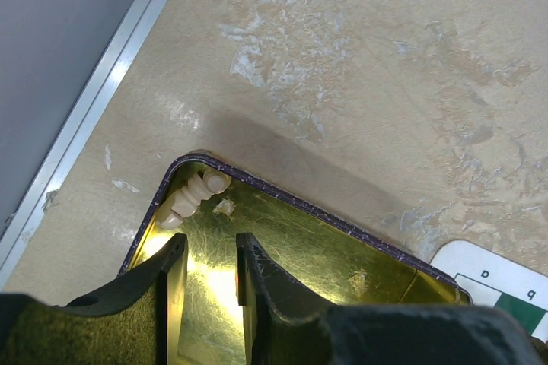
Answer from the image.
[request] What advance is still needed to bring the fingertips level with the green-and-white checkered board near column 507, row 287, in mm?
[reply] About 17 millimeters.
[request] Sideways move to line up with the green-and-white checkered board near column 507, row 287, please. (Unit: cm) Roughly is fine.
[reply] Right: 20 centimeters.
